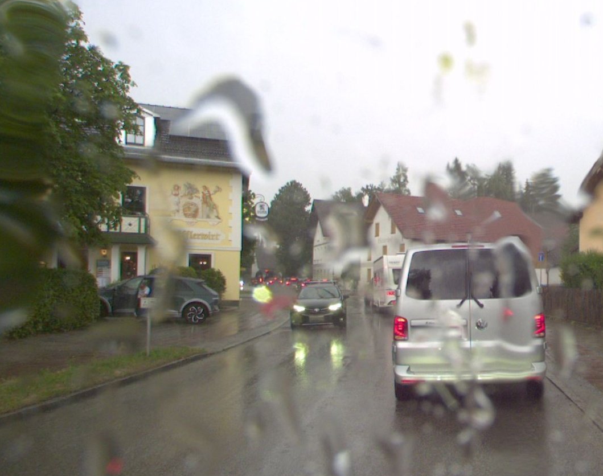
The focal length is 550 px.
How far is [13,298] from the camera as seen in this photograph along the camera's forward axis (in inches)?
566

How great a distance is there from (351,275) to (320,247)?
19285 millimetres

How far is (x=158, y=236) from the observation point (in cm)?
2812

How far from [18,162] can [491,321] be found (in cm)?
1032

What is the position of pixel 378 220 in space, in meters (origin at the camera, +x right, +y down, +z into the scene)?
(7.61, -1.70, 53.73)

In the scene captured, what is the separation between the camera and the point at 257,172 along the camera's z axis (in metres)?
29.2

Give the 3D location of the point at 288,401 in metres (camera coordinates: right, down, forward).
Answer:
(-0.12, 2.02, 7.10)

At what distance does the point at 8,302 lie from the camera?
1417 cm

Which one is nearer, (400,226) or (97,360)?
(97,360)

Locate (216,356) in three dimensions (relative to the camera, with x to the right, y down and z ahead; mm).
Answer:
(-1670, 2495, 12463)

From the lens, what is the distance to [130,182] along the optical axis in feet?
52.9

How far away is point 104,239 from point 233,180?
11.8 meters

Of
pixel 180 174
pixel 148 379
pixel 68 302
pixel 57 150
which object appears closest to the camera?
pixel 148 379

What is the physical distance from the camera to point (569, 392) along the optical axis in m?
5.56

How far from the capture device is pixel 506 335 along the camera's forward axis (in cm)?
593

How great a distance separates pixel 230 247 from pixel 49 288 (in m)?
13.4

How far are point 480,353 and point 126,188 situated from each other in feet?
39.1

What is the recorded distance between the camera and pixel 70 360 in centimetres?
1102

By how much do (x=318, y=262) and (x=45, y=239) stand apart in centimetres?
6833

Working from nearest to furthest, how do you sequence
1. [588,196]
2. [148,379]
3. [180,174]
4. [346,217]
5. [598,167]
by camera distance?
1. [148,379]
2. [598,167]
3. [588,196]
4. [180,174]
5. [346,217]

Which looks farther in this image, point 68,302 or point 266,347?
point 68,302

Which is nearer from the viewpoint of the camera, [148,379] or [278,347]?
[148,379]

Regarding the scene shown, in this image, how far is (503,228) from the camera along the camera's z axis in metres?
49.1
